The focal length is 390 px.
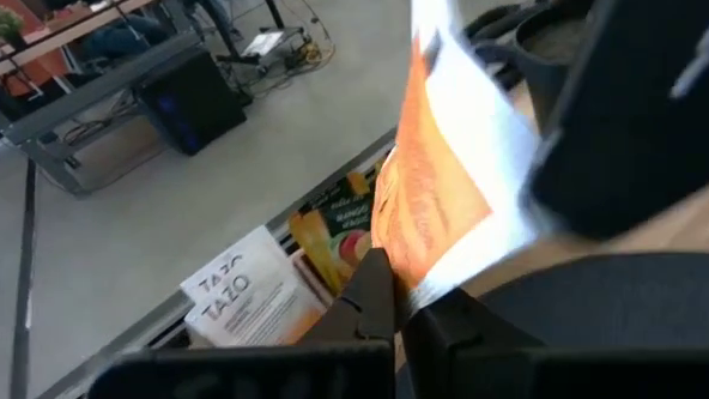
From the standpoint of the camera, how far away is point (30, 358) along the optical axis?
1622mm

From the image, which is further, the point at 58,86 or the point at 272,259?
the point at 58,86

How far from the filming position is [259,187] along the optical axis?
1.984m

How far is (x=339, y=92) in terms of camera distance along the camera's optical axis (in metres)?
2.435

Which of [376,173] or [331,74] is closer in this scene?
[376,173]

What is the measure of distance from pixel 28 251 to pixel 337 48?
2.376m

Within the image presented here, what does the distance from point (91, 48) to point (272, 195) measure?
148.5cm

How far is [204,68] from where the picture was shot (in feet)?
7.393

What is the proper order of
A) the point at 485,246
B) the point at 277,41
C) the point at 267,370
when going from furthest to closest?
1. the point at 277,41
2. the point at 485,246
3. the point at 267,370

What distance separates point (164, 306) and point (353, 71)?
5.893 ft

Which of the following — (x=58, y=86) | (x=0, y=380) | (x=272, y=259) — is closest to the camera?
(x=272, y=259)

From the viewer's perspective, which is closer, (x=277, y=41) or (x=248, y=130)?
(x=248, y=130)

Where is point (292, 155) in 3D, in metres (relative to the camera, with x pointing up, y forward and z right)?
(0.239, 2.098, -0.330)

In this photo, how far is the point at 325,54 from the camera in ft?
9.587

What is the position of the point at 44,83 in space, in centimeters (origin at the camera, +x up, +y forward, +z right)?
(66.9, 225.2, -178.1)

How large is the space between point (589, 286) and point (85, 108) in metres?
2.735

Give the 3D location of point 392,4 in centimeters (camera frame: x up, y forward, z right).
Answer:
(164.3, 324.3, 31.8)

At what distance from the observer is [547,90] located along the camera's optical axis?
29.7cm

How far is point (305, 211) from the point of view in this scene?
0.884 feet

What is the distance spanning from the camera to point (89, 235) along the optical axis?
2179 millimetres

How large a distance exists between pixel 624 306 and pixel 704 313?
0.127 feet

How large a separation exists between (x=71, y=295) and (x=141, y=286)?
418mm

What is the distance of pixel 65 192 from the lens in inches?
105.04
